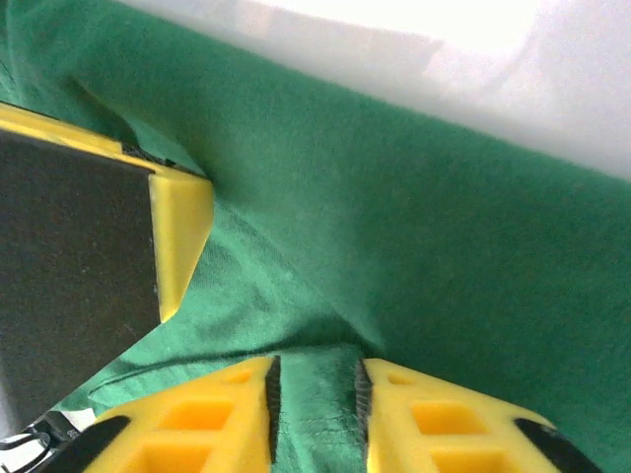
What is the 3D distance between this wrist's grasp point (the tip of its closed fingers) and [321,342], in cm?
1.7

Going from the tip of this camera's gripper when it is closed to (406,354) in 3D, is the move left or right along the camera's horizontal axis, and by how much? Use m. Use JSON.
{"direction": "right", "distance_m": 0.021}

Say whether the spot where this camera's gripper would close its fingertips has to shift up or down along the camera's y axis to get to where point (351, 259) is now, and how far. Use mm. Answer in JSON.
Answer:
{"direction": "up", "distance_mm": 28}

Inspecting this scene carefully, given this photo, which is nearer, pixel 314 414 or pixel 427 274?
pixel 427 274

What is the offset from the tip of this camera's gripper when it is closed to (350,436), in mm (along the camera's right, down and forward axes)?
(9, 22, 13)

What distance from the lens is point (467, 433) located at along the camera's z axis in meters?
0.06

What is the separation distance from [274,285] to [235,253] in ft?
0.05

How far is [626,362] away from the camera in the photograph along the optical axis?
71 millimetres

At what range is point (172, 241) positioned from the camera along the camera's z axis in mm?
84

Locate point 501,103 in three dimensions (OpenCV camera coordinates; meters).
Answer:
(0.037, -0.026, 0.075)

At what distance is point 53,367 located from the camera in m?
0.07

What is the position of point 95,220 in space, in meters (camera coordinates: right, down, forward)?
(-0.040, -0.003, 0.070)

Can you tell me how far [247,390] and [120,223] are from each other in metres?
0.04

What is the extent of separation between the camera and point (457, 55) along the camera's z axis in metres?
0.08

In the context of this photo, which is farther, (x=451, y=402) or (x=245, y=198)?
(x=245, y=198)

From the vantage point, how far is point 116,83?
4.69 inches

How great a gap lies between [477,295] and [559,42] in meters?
0.05

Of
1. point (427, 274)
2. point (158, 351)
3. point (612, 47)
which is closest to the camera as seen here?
point (612, 47)

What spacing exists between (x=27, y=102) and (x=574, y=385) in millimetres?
205

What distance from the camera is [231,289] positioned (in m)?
0.13

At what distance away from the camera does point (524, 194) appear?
7.1 centimetres

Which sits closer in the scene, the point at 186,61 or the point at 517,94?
the point at 517,94

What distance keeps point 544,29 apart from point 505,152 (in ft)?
0.07

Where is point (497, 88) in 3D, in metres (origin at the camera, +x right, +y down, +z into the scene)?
(0.036, -0.029, 0.074)

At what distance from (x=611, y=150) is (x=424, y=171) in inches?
1.27

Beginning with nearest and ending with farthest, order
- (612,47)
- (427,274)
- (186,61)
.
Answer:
(612,47) < (427,274) < (186,61)

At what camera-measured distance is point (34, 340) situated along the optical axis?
69 mm
